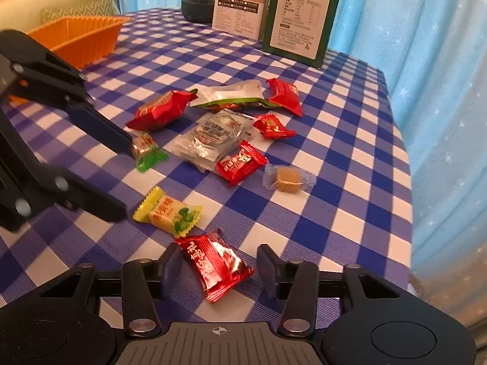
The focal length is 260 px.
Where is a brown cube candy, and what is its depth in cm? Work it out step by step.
Position in the image: (288, 179)
Endpoints: (263, 176), (315, 183)
Apparent size = √((315 - 263)² + (183 - 176)²) = 52 px
Actual size ≈ 4.7 cm
Depth = focal length · actual size / apparent size = 260 · 4.7 / 52 = 23.5 cm
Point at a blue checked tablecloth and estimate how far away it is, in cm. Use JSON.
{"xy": [342, 141], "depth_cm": 28.8}
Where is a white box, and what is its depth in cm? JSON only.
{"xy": [241, 0], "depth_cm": 49.5}
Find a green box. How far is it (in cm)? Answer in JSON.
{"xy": [302, 13], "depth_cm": 38.7}
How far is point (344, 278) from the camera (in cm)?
8.0
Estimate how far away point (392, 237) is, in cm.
19.5
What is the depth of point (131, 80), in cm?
34.3
